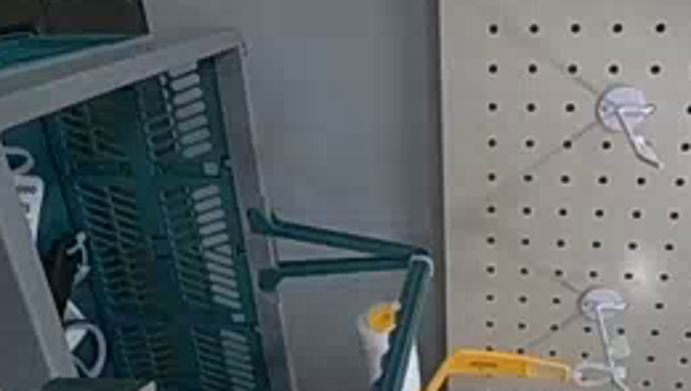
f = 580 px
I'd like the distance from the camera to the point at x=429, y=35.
~452 mm

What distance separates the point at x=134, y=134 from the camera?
~399 mm

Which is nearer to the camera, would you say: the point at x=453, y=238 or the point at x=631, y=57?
The point at x=631, y=57

